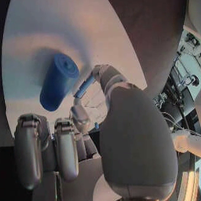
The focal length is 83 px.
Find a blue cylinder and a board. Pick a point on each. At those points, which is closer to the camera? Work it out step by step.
Blue cylinder: pixel (57, 82), depth ~ 7.9 cm
Board: pixel (48, 31), depth ~ 5.8 cm
Compare the depths: 5.8 < 7.9
Closer: board
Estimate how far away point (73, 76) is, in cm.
8.6
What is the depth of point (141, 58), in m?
0.158
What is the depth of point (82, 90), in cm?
13.9
